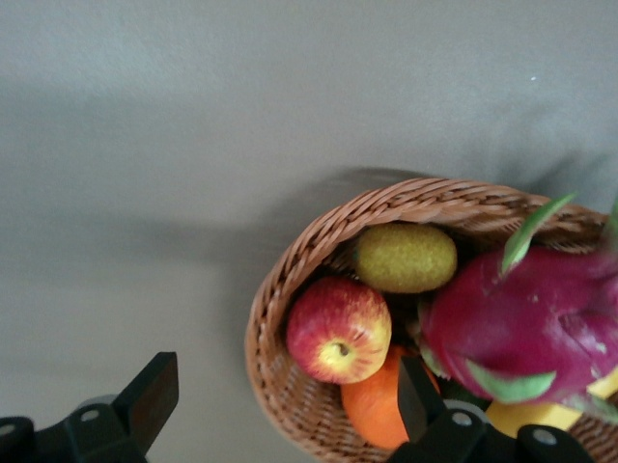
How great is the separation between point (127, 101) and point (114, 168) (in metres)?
0.05

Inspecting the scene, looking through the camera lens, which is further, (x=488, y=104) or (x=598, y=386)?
(x=488, y=104)

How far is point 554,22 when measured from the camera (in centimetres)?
25.1

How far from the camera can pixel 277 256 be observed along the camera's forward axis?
0.30 m

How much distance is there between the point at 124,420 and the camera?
0.363ft

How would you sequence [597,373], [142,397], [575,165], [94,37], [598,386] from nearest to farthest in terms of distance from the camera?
[142,397] < [597,373] < [598,386] < [94,37] < [575,165]

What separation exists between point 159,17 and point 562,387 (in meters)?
0.33

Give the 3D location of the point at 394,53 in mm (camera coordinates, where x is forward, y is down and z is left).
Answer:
(256, -125, -57)

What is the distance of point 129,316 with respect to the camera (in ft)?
1.04

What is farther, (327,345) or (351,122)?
(351,122)

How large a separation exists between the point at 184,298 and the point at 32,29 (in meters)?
0.22

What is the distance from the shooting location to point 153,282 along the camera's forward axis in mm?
307

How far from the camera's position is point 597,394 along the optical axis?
23.3cm

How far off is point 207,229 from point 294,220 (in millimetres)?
69

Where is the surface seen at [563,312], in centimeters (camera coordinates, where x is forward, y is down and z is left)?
(19.7, 4.1, -13.4)

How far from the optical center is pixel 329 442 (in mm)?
287

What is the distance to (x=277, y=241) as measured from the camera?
0.976 ft
